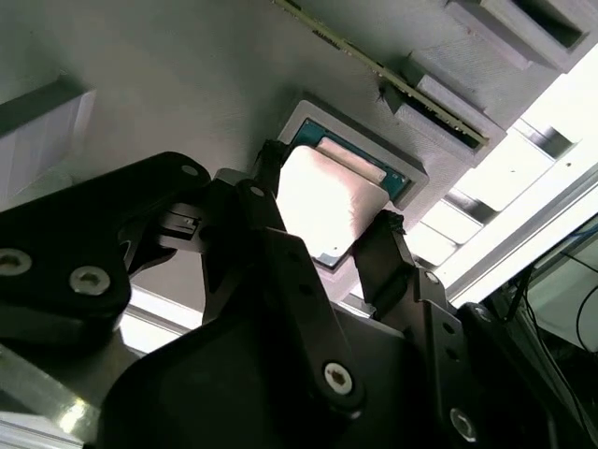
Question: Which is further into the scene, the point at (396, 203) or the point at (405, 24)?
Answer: the point at (396, 203)

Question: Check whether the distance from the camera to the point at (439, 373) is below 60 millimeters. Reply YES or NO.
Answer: NO

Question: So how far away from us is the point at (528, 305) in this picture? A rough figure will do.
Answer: approx. 1069 millimeters

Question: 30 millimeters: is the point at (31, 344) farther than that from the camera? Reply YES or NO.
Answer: YES

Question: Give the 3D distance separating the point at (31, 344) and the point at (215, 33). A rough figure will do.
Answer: approx. 109 millimeters

